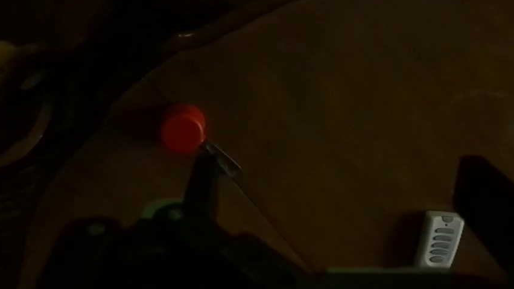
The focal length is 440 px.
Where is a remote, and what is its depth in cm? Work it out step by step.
Pixel: (442, 229)
Opposite edges: (421, 236), (457, 244)
Apparent size = sqrt((457 - 421)**2 + (244 - 236)**2) = 37 px
True size ~ 5.0 cm
Depth = focal length * true size / apparent size = 440 * 5.0 / 37 = 59.5 cm
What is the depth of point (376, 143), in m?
0.567
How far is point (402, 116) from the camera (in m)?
0.554
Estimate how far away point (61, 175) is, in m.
0.574
